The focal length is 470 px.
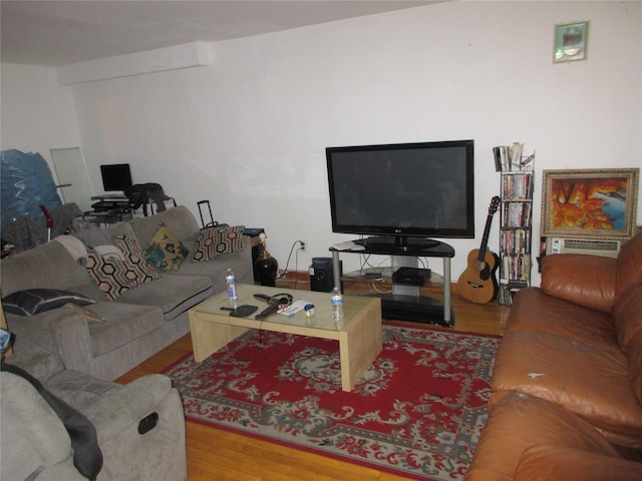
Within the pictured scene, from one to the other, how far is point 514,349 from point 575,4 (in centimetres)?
265

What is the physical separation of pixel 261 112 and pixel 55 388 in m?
3.30

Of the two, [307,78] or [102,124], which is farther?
[102,124]

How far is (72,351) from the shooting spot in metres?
2.71

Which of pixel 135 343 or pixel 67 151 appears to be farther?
pixel 67 151

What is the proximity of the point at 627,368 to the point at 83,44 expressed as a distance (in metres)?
4.94

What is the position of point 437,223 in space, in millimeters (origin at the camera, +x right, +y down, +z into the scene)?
(938, -133, 3785)

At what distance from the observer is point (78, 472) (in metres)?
1.68

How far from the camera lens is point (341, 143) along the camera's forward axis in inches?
174

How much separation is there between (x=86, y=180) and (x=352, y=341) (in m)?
4.67

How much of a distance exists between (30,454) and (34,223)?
11.8 feet

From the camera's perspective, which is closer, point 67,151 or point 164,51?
point 164,51

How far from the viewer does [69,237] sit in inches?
137

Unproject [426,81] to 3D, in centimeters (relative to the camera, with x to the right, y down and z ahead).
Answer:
(89, -133, 396)

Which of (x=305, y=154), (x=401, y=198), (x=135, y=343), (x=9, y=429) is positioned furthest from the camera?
(x=305, y=154)

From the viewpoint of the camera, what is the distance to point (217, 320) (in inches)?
123

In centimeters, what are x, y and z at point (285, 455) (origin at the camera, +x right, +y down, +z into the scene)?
(-17, 105, 231)

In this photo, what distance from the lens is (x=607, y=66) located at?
11.2ft

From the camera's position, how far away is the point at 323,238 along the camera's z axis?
187 inches

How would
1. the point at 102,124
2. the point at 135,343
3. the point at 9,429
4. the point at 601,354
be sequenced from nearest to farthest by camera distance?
1. the point at 9,429
2. the point at 601,354
3. the point at 135,343
4. the point at 102,124

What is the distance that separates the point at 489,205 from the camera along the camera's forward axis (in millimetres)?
3980

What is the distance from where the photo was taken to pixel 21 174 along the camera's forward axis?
17.1 ft

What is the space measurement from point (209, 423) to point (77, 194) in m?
4.36
